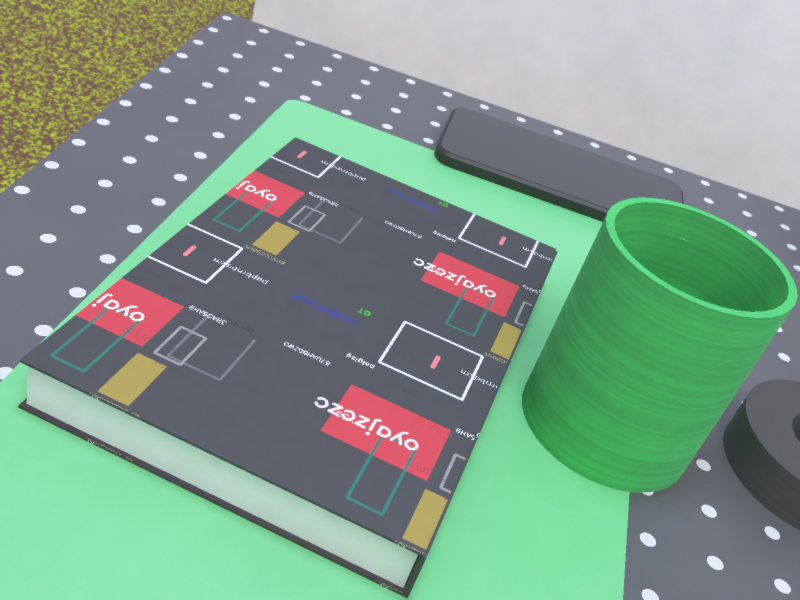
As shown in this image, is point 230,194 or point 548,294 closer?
point 230,194

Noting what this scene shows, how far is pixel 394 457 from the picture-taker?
28.4 cm

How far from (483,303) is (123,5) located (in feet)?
7.941

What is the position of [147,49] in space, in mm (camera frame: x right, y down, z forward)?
(-642, -637, 2332)

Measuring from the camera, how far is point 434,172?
0.486 m

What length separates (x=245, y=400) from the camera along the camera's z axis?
28.6cm

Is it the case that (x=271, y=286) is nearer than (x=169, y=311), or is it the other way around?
(x=169, y=311)

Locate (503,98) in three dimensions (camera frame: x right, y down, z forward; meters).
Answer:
(0.079, -0.153, 0.696)

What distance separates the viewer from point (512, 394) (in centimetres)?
35.6

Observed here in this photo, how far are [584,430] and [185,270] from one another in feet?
0.501

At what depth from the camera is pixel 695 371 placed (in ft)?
0.972

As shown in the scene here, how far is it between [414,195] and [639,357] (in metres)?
0.154

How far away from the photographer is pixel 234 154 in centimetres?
44.4

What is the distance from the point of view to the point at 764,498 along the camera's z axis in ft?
1.129

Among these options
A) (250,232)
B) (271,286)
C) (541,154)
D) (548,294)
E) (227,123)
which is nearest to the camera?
(271,286)

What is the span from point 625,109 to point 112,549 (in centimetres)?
53.8

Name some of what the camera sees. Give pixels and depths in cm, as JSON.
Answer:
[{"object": "book", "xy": [305, 357], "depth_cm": 31.0}]

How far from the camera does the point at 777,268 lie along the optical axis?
318 millimetres
